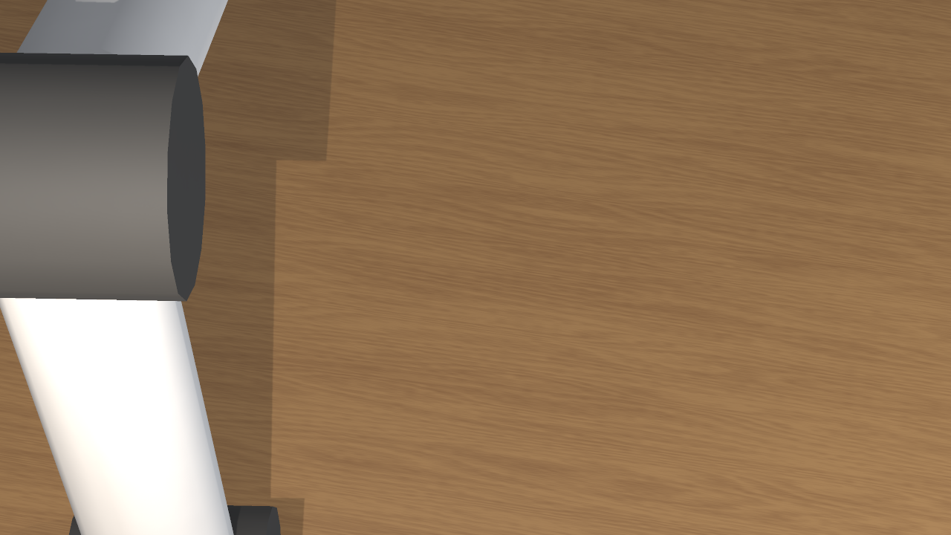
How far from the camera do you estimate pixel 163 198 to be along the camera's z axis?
79.5 cm

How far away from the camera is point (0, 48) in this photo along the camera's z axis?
1.449m

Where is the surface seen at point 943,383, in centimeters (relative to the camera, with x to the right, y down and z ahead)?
(29.9, 7.4, 134.9)

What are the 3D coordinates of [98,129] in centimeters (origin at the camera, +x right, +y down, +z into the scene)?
(-14.2, -5.2, 79.8)

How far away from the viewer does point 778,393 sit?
4.423 ft

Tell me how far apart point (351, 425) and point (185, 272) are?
0.514m

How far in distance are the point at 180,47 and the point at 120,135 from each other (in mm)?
130

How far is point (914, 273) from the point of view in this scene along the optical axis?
137.8 cm

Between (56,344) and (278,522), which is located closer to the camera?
(56,344)

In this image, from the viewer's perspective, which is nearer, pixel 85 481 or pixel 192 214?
pixel 192 214

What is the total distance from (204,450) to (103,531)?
0.066m

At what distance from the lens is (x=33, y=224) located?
800 mm

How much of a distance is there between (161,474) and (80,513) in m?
0.067

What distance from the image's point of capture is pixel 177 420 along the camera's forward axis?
0.962 metres

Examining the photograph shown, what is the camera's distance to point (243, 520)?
3.731ft

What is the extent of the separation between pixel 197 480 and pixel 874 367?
518 millimetres

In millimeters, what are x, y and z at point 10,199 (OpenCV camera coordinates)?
(-175, -26, 796)

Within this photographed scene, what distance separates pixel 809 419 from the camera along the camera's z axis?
1.341 metres

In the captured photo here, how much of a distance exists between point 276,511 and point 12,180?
42.1 centimetres

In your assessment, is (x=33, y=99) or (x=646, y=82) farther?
(x=646, y=82)

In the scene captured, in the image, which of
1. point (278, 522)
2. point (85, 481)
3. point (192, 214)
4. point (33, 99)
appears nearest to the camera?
point (33, 99)

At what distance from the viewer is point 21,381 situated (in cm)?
135.8

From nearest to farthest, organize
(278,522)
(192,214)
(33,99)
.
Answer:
(33,99)
(192,214)
(278,522)
